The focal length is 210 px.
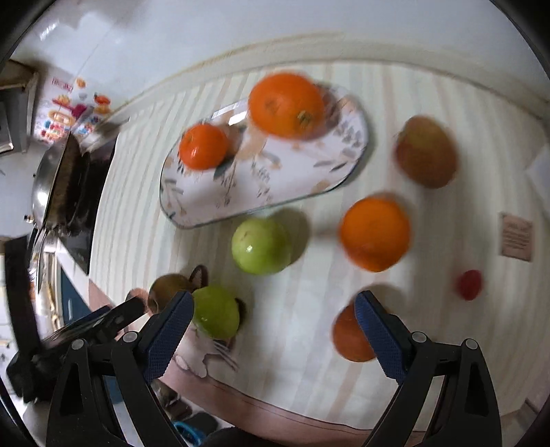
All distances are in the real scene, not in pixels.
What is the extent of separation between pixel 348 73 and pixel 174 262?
1.191 feet

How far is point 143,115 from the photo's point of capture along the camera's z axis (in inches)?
15.69

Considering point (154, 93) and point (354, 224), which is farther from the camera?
point (154, 93)

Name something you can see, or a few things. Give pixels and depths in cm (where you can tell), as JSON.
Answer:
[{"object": "oval flower-patterned plate", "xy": [303, 186], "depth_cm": 20.9}, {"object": "steel wok", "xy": [55, 175]}, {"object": "small red tomato", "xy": [469, 284]}, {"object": "dull orange fruit", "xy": [351, 337], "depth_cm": 14.1}, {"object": "large orange", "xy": [287, 105], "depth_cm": 16.1}, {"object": "reddish apple", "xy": [426, 151], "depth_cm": 12.8}]

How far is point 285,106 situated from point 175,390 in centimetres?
42.1

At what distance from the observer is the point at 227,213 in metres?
0.23

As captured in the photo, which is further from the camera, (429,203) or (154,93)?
(154,93)

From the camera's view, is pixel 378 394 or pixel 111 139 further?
pixel 111 139

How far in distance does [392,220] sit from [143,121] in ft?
1.77

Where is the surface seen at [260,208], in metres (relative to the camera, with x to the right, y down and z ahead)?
(-0.013, -0.025, 0.208)

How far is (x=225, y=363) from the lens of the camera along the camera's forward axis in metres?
0.23

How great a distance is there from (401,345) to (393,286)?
131 mm

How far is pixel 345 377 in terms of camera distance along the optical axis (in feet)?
0.58

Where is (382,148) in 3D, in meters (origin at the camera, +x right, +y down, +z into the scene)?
(0.117, -0.091, 0.195)

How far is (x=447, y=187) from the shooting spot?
163mm

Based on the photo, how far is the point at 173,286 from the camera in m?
0.22

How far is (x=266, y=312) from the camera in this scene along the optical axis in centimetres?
21.9

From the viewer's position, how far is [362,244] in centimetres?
15.4
